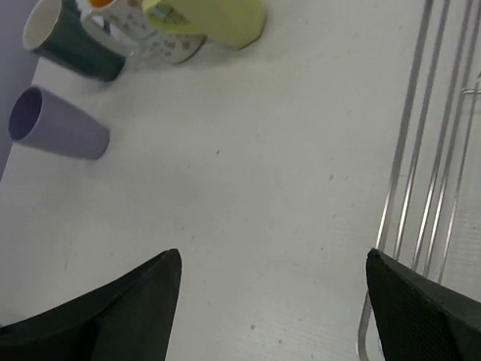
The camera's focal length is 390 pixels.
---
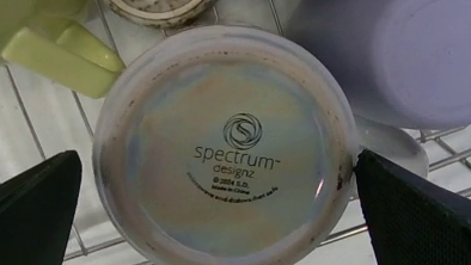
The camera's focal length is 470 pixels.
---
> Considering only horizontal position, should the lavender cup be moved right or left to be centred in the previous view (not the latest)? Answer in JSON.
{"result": "right"}
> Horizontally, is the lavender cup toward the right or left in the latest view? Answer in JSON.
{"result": "right"}
